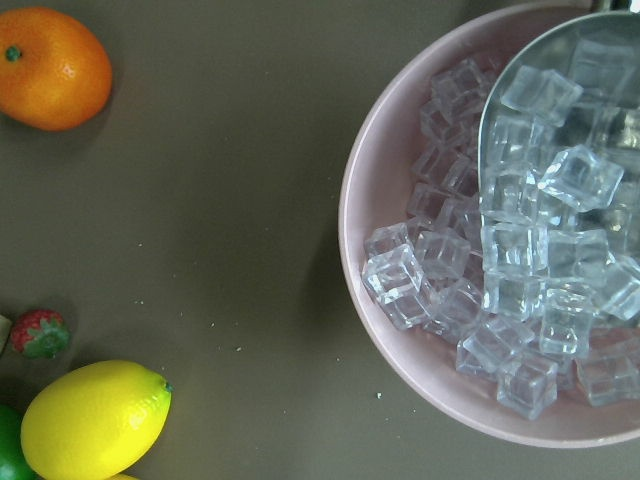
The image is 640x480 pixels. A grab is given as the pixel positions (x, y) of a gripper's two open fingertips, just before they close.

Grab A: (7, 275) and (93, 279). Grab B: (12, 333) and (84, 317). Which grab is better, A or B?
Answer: B

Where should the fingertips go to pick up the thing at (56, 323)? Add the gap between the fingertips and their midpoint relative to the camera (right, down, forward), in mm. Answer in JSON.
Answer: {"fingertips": [[37, 293], [62, 369]], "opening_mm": 55, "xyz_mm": [-186, 64, 317]}

